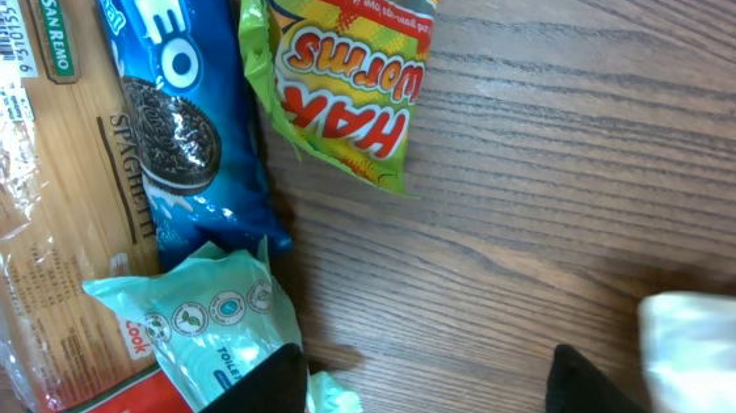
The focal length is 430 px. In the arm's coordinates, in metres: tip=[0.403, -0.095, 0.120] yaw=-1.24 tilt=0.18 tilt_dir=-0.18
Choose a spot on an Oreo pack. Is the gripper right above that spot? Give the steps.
Oreo pack: at (167, 17)
Where the gripper would land: (398, 210)
Error right in the picture ~ -0.083 m
Error up in the picture ~ 0.084 m
Picture right, in the arm's axes = (cos(yaw), sin(yaw)) = (cos(-1.24), sin(-1.24)) = (0.325, -0.946)
Picture up, in the arm's axes = (-sin(yaw), cos(yaw)) = (0.946, 0.325)
Move = error right * picture right + error up * picture up = -0.083 * (0.325, -0.946) + 0.084 * (0.946, 0.325) = (0.052, 0.106) m
Target = tip + move = (0.403, -0.095) + (0.052, 0.106) = (0.455, 0.011) m
Length of the move = sqrt(0.052**2 + 0.106**2) = 0.118 m
Lined up (within 0.02 m)? 0.118 >= 0.02, so no
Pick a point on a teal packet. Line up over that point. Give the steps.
Teal packet: at (214, 310)
Where the gripper would land: (398, 210)
Error right in the picture ~ -0.077 m
Error up in the picture ~ -0.028 m
Picture right, in the arm's axes = (cos(yaw), sin(yaw)) = (cos(-1.24), sin(-1.24)) = (0.325, -0.946)
Picture up, in the arm's axes = (-sin(yaw), cos(yaw)) = (0.946, 0.325)
Move = error right * picture right + error up * picture up = -0.077 * (0.325, -0.946) + (-0.028) * (0.946, 0.325) = (-0.052, 0.064) m
Target = tip + move = (0.403, -0.095) + (-0.052, 0.064) = (0.351, -0.031) m
Length of the move = sqrt((-0.052)**2 + 0.064**2) = 0.082 m
Lined up to begin with (within 0.02 m)? 0.082 >= 0.02, so no
